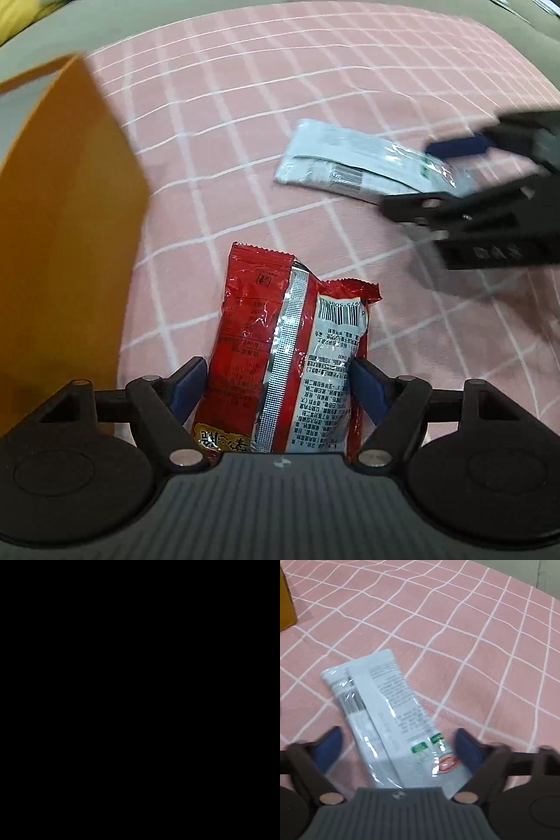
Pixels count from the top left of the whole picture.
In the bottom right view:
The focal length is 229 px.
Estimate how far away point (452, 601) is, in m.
0.259
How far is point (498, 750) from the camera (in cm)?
8.8
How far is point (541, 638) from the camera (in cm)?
22.5
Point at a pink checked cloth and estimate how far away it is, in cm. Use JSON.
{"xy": [464, 601], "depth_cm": 26.0}
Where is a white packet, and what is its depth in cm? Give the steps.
Position in the image: (384, 711)
Endpoints: (359, 752), (424, 709)
Size in the image = sqrt((424 - 359)^2 + (752 - 709)^2) = 78 px
True size: about 5.4 cm
Depth = focal length * true size / size in the image = 229 * 5.4 / 78 = 15.9 cm
